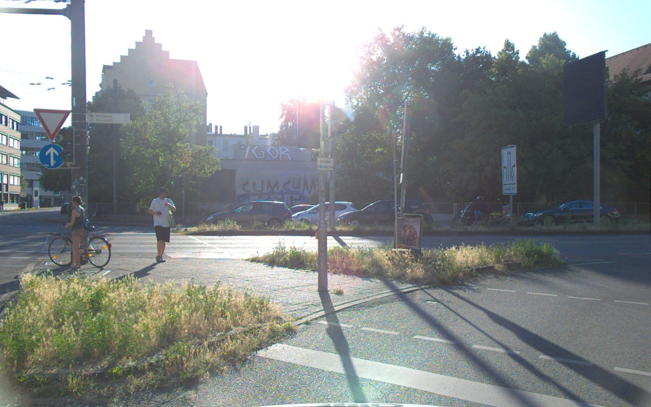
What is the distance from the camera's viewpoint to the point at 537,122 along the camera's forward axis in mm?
40107

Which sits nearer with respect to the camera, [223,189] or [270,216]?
[270,216]

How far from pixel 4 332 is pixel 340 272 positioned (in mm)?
7207

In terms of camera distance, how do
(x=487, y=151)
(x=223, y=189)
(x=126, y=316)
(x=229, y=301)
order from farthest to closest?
(x=223, y=189)
(x=487, y=151)
(x=229, y=301)
(x=126, y=316)

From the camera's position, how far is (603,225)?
79.4 ft

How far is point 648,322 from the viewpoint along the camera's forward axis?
7.38 meters

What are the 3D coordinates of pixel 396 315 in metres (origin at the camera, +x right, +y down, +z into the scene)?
(0.90, 1.52, 7.54)

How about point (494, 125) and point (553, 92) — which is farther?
point (494, 125)

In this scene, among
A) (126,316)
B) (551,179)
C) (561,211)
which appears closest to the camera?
(126,316)

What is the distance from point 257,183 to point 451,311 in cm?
4299

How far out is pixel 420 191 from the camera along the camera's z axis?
48.5 m

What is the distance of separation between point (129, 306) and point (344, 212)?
2297 cm

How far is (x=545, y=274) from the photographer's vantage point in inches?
470

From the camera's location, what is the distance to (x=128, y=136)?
45433 mm

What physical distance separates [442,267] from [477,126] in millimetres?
36331

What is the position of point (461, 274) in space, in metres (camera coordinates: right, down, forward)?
(2.65, 1.44, 11.06)

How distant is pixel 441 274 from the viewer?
1063 cm

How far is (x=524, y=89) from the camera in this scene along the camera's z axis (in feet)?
144

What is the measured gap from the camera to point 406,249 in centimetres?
1383

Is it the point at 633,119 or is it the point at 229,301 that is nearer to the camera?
the point at 229,301

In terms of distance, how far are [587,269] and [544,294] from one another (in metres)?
4.18

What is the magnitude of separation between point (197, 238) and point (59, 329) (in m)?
15.7

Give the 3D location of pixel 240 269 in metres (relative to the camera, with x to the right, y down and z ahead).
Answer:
(-2.03, 1.49, 12.34)
